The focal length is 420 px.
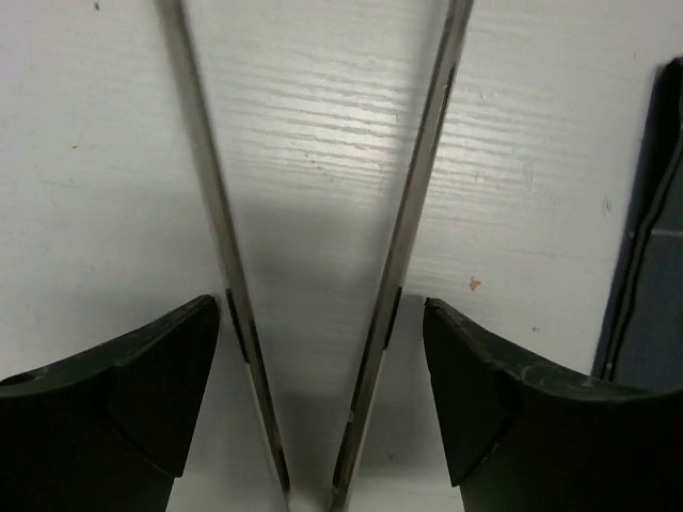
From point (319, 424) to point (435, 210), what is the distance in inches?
3.52

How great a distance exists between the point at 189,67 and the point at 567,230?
0.464 ft

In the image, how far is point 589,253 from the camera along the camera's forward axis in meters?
0.150

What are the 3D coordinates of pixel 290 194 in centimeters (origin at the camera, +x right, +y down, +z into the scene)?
(-1.5, -2.2, 14.4)

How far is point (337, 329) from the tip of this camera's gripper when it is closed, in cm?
1.1

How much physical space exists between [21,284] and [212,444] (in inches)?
3.50

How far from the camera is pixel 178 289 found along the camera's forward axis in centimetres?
14.7

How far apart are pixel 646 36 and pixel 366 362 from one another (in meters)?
0.146

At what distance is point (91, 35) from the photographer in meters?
0.133

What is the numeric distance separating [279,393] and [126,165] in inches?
3.78

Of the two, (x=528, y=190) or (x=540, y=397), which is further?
(x=528, y=190)

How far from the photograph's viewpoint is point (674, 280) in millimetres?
151

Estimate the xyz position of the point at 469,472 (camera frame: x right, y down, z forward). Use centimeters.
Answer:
(3.3, 5.2, 10.2)

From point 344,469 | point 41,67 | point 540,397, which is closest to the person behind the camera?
point 540,397

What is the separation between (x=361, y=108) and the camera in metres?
0.140

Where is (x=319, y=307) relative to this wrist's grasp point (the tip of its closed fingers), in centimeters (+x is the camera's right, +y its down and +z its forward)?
(0.0, 0.0, 0.1)

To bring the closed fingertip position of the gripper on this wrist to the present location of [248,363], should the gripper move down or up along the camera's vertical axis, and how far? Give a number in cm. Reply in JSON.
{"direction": "down", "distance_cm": 2.1}

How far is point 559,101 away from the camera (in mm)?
142

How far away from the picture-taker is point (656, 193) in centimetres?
14.4

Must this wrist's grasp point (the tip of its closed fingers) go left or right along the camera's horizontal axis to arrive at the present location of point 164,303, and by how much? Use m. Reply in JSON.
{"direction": "left", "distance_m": 0.054}

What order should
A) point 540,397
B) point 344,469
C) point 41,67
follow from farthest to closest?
point 344,469 → point 41,67 → point 540,397

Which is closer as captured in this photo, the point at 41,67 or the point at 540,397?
the point at 540,397

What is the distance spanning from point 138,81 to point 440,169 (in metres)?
0.105

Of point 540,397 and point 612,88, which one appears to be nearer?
point 540,397

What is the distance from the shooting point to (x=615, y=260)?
0.495ft

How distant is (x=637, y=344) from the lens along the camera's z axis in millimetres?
155

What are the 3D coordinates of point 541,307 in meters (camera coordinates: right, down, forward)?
(0.076, 0.017, 0.153)
